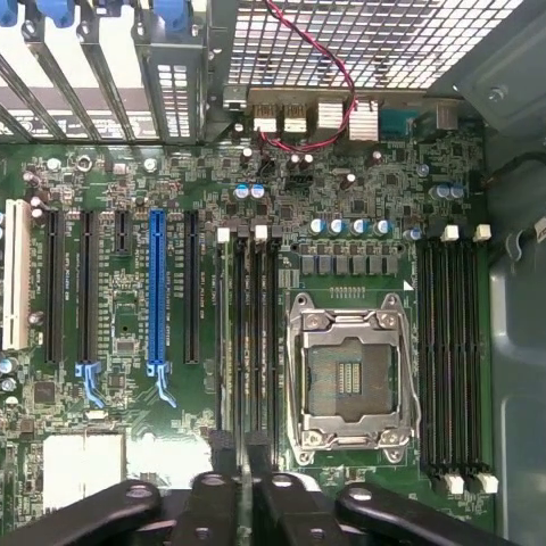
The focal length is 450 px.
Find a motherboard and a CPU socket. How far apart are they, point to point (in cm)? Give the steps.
Motherboard: pixel (170, 296), depth: about 27.4 cm
CPU socket: pixel (352, 398), depth: about 27.3 cm
Gap in the image plane: about 12.8 cm
Depth gap = 27.4 - 27.3 = 0.1 cm
Total distance = sqrt(gap in the image plane^2 + depth gap^2) = sqrt(12.8^2 + 0.1^2) = 12.8 cm
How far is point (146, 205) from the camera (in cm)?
27.7
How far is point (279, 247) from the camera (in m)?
0.265
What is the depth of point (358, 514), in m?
0.087
